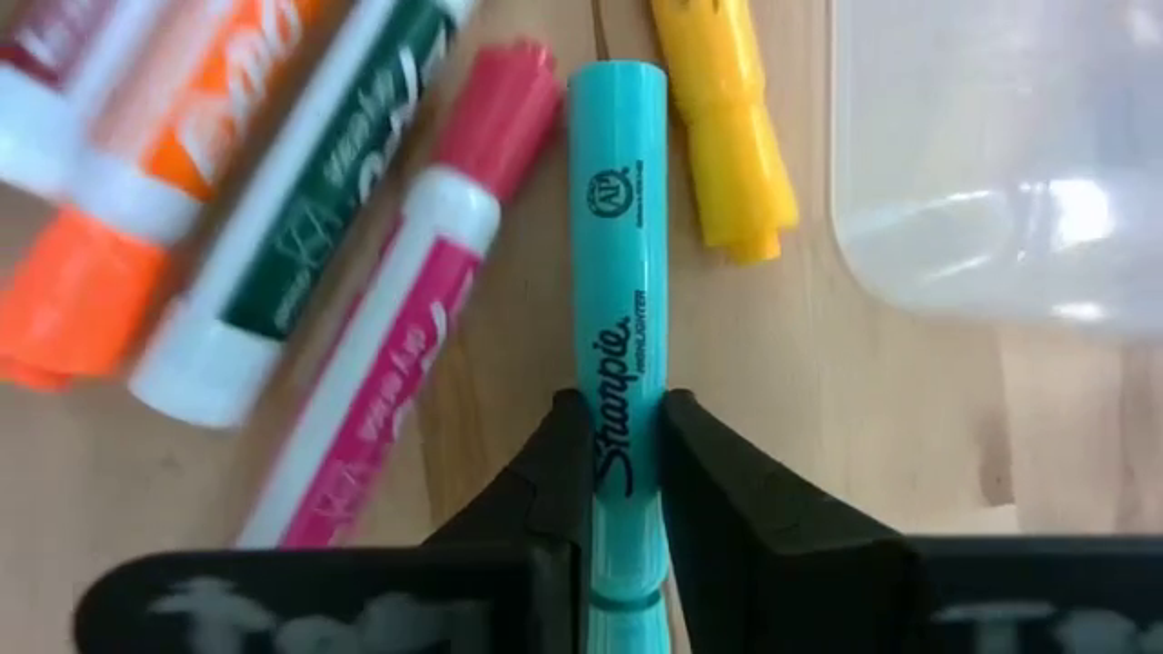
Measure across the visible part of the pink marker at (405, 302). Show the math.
True size: about 1.5 cm
Endpoints: (369, 285), (454, 327)
Size in pixels = sqrt((454 - 369)^2 + (327 - 285)^2) = 95 px
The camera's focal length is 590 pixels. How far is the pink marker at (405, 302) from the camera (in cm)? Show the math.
Depth = focal length * true size / size in pixels = 590 * 1.5 / 95 = 9.3 cm
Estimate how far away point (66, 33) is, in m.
0.091
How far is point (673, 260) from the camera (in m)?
0.121
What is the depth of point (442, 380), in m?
0.114
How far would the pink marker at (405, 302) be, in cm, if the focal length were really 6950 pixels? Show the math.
Depth = focal length * true size / size in pixels = 6950 * 1.5 / 95 = 109.7 cm
